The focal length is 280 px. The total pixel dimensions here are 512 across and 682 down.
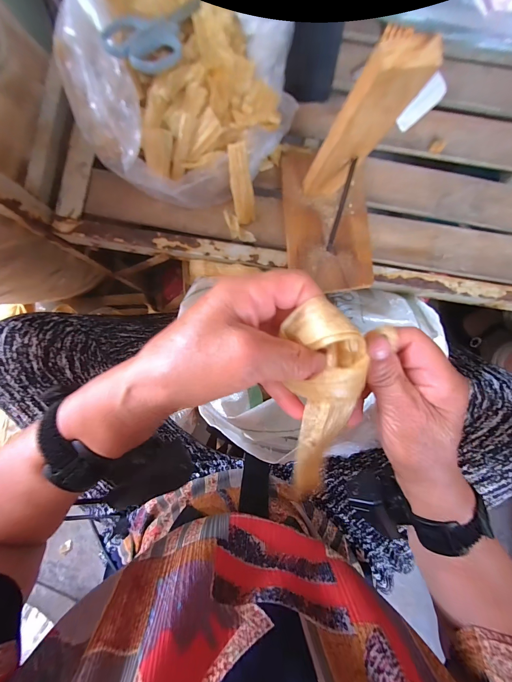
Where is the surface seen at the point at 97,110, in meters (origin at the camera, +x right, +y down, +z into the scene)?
(-0.154, -0.223, 0.268)

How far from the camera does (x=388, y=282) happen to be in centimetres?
35.4

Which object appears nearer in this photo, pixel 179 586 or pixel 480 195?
pixel 179 586

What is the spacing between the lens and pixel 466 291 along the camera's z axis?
1.157 feet

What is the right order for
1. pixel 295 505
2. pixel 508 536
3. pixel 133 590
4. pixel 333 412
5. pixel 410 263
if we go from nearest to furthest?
pixel 333 412 → pixel 133 590 → pixel 295 505 → pixel 410 263 → pixel 508 536

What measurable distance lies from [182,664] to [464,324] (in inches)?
30.37

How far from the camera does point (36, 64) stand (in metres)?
0.324

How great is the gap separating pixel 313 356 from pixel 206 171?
256 millimetres

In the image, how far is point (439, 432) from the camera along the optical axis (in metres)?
0.171

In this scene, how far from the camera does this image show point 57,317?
0.355m

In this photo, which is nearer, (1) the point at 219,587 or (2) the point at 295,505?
(1) the point at 219,587

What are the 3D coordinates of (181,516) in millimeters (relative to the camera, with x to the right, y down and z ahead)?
(-80, 189, 297)

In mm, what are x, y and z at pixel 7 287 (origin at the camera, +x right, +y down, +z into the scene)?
(-377, -81, 421)

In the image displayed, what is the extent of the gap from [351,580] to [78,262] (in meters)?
0.563

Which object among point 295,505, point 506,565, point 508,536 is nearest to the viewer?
point 506,565

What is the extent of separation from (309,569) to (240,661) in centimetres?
10.4

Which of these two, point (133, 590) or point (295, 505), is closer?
point (133, 590)

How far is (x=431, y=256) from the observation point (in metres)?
0.351

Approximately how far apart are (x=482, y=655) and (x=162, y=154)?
50.9cm

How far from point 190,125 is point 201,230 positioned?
0.104 m

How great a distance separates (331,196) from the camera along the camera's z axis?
33.8cm

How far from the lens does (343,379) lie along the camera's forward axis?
0.160 meters

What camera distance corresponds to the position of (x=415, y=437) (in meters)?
0.174
